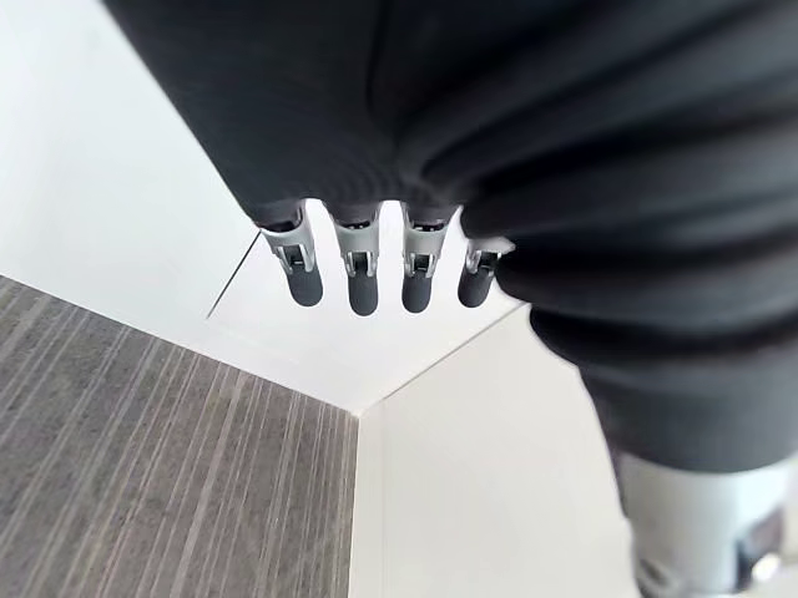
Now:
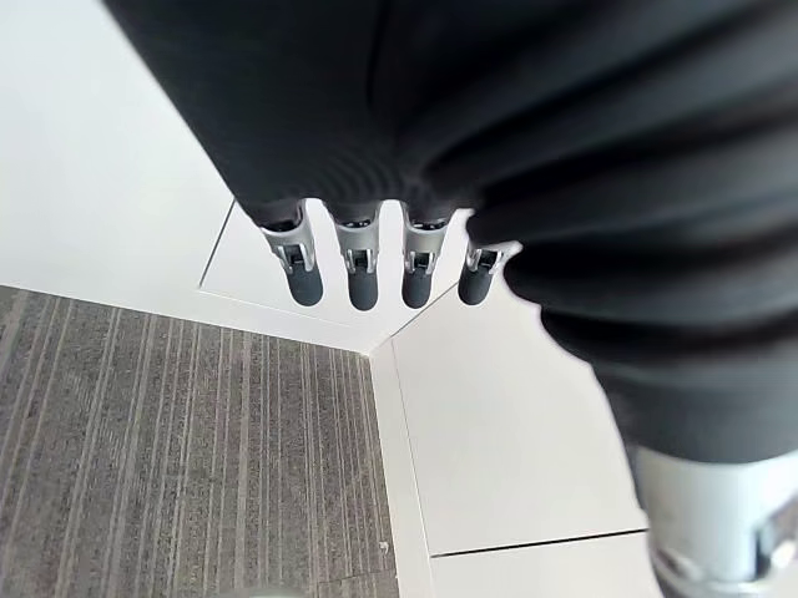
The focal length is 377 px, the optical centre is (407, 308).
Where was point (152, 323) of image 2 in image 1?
[155, 346]
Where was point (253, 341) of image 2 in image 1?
[247, 381]
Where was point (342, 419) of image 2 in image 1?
[318, 477]
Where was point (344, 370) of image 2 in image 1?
[331, 427]
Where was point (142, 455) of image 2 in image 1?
[104, 471]
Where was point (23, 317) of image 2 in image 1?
[38, 317]
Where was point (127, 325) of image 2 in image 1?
[131, 344]
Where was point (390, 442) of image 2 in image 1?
[364, 513]
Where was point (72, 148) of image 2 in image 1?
[124, 172]
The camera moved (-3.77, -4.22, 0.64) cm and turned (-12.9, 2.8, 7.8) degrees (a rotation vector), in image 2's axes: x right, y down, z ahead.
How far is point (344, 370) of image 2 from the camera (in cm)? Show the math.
Same point in image 1: (331, 427)
Lens distortion: small
Corrected for the turn = (331, 427) rotated by (12.9, -2.8, -7.8) degrees = (326, 349)
Shift in y = 349 - 370 = -21 px
Pixels from centre = 349 - 308 = 41 px
Depth = (focal length · move down - pixels from centre · move ahead) / shift = (377 · (-4.22) - 41 · 0.64) / (-21) = (-1590.94 - 26.24) / (-21) = -1617.18 / (-21) = 77.0 cm
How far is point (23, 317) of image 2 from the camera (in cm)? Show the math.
Same point in image 1: (38, 317)
Lens distortion: small
Corrected for the turn = (38, 317) rotated by (12.9, -2.8, -7.8) degrees = (-3, 284)
Shift in y = 284 - 317 = -33 px
Pixels from centre = 284 - 308 = -24 px
Depth = (focal length · move down - pixels from centre · move ahead) / shift = (377 · (-4.22) - (-24) · 0.64) / (-33) = (-1590.94 - (-15.36)) / (-33) = -1575.58 / (-33) = 47.7 cm
